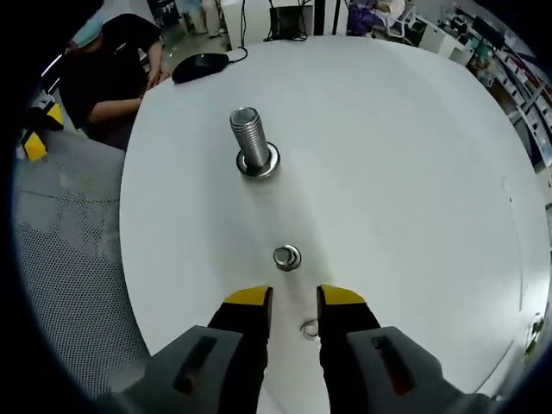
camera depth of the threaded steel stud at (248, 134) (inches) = 4.4
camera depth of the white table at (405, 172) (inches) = 6.2
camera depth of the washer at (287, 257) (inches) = 5.4
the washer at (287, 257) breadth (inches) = 0.8
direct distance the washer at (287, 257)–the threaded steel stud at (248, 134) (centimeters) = 9.4
